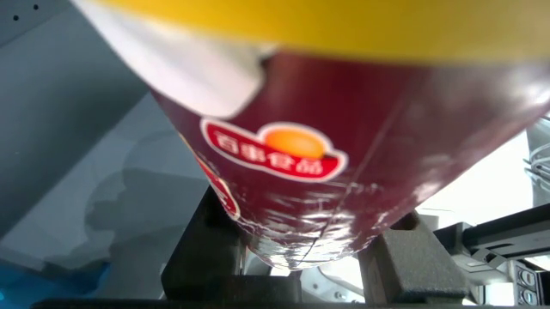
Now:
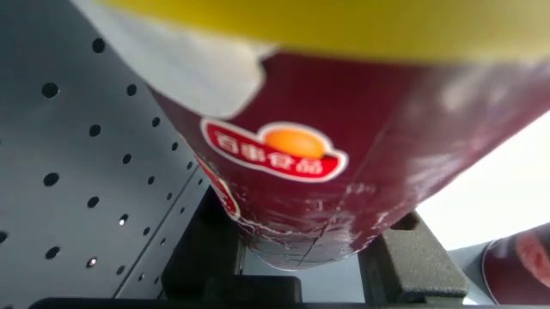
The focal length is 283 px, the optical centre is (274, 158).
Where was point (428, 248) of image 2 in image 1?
on the gripper
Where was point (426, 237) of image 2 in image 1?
on the gripper
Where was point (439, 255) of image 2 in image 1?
on the gripper
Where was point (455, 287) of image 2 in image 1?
on the gripper
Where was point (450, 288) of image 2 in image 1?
on the gripper
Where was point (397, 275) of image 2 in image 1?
on the gripper
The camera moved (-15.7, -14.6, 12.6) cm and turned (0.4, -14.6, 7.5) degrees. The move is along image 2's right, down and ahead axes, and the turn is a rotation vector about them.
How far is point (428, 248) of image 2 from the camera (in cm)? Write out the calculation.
In image 1: it moves with the camera, so can't triangulate
Depth ≈ 7.8 cm
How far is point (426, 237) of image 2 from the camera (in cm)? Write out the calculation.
In image 1: it moves with the camera, so can't triangulate
Depth ≈ 8.1 cm
